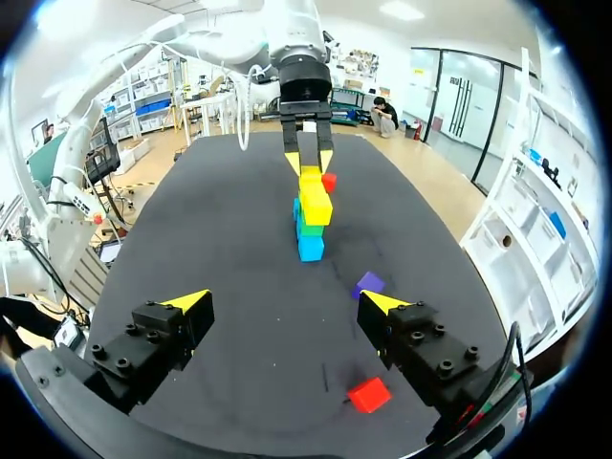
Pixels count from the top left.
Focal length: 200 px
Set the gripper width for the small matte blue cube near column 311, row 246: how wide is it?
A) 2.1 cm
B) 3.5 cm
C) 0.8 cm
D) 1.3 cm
B
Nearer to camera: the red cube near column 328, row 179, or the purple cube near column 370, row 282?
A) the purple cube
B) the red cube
A
